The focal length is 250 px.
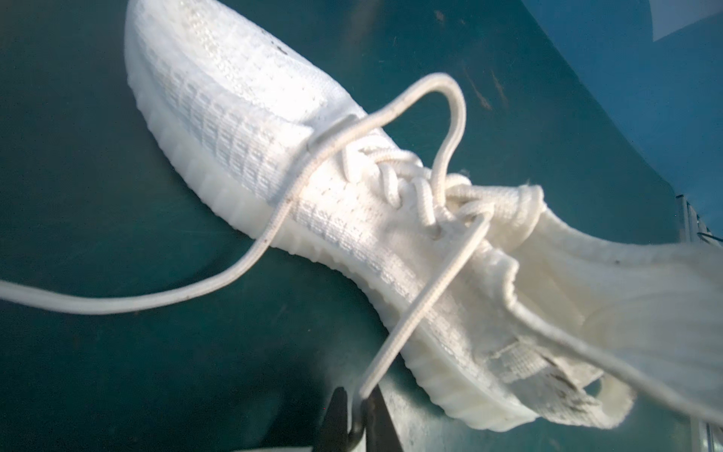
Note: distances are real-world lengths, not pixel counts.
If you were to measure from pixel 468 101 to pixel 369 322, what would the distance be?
0.722 feet

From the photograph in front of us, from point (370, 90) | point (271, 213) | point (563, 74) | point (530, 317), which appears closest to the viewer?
point (530, 317)

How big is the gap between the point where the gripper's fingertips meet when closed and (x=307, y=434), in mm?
27

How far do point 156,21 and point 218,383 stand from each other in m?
0.124

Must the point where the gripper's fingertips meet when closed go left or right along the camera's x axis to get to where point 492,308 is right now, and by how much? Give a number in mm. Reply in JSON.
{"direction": "right", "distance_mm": 44}

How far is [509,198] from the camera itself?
3.34 inches

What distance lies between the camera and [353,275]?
108 mm

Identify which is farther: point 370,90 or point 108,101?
point 370,90

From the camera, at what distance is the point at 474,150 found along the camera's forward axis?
0.708ft

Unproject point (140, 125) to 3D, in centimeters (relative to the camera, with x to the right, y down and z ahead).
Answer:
(-9.3, -4.9, 11.0)

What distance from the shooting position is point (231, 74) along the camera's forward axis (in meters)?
0.099

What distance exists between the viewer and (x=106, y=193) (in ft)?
0.319

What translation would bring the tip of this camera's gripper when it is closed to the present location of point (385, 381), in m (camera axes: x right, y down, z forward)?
(0.015, 0.009, 0.026)

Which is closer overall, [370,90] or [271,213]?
[271,213]

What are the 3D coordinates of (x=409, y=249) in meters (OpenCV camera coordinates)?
(0.018, 0.001, 0.087)

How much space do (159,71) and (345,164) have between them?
0.071 meters

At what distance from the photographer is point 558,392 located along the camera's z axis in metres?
0.079

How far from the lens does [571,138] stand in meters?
0.319

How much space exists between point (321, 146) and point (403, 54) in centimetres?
18.4

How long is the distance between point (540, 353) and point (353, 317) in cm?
7.4

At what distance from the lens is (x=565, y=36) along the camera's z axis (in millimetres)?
421

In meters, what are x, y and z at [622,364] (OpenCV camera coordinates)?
(0.068, 0.028, 0.064)

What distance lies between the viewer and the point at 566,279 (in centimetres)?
9.0

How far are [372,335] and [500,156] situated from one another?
20.1 centimetres

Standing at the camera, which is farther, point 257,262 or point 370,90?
point 370,90

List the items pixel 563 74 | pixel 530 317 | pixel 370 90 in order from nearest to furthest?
1. pixel 530 317
2. pixel 370 90
3. pixel 563 74

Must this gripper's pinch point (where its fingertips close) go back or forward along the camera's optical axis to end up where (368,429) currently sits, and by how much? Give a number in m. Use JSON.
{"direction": "back", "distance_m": 0.022}
